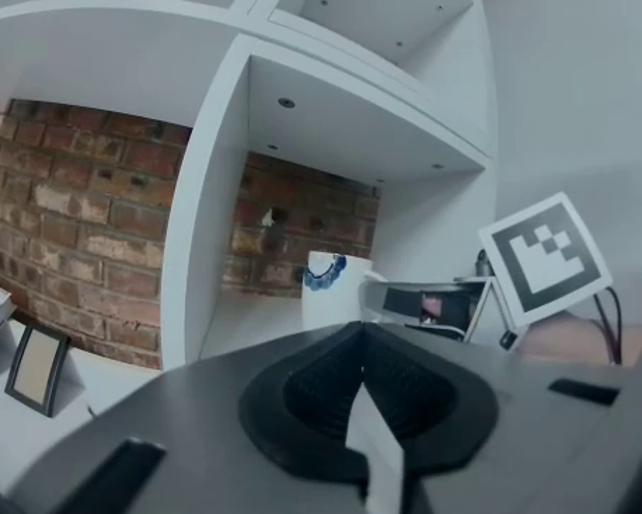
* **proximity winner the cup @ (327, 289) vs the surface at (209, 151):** surface at (209, 151)
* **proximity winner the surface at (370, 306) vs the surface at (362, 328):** surface at (362, 328)
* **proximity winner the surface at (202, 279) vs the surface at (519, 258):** surface at (519, 258)
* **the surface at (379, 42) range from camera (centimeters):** 31.2
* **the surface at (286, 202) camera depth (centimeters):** 42.7
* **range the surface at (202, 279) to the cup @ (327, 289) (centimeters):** 10.8
